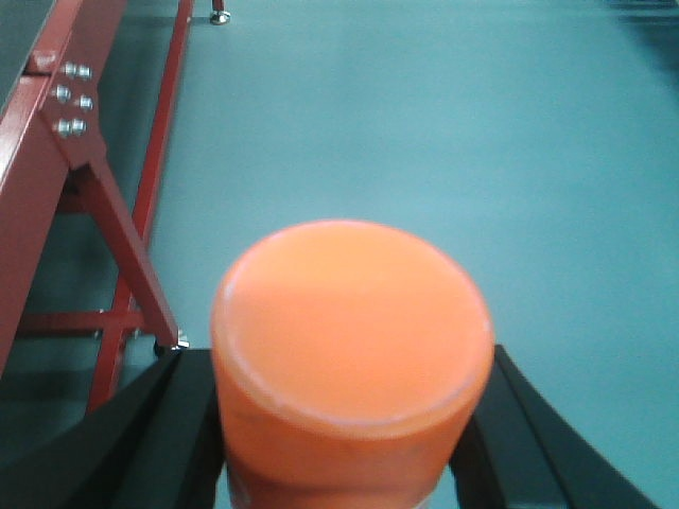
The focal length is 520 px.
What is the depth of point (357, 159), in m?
1.566
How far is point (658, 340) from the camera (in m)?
1.235
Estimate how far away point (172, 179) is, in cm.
152.2
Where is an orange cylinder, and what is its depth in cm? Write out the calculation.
Position in the image: (350, 319)
Edges: (213, 364), (492, 364)
Apparent size = 492 - 213 = 279 px
True size ≈ 5.0 cm
Distance from the camera = focal length · true size / apparent size = 520 · 5.0 / 279 = 9.3 cm
